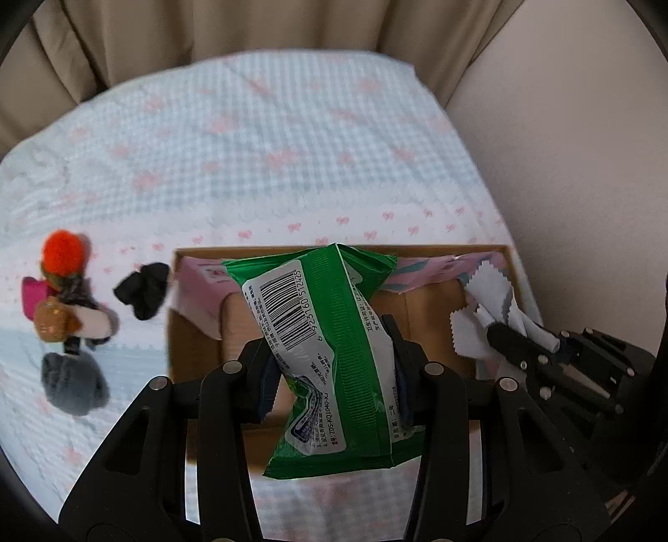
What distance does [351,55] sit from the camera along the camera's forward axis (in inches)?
15.43

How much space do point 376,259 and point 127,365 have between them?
28.6 centimetres

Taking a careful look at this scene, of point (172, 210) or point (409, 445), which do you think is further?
point (172, 210)

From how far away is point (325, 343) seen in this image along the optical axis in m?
0.089

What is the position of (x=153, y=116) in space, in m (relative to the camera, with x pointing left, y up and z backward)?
(0.304, 0.240, -0.299)

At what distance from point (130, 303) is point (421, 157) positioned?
1.423 feet

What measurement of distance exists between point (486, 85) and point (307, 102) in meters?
0.465

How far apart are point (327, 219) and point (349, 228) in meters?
0.028

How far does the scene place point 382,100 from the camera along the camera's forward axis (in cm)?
38.1

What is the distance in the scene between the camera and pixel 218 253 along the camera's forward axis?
172mm

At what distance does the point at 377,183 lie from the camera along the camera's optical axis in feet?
1.069

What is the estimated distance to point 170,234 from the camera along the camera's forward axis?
0.845 feet

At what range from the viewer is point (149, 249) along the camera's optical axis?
24.7cm

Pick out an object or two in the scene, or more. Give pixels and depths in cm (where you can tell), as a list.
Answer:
- open cardboard box (196, 346): 16.9 cm
- checked bedspread (272, 146): 31.8 cm
- orange pompom (63, 254)
- green tissue pack (330, 359): 8.7 cm
- black cloth (144, 292): 22.1 cm

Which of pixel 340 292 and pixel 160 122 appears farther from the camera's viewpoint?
pixel 160 122

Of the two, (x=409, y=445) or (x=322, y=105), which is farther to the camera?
(x=322, y=105)

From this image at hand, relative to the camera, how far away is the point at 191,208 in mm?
273

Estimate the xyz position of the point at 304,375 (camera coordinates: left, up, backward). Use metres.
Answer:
(0.011, -0.042, -0.088)
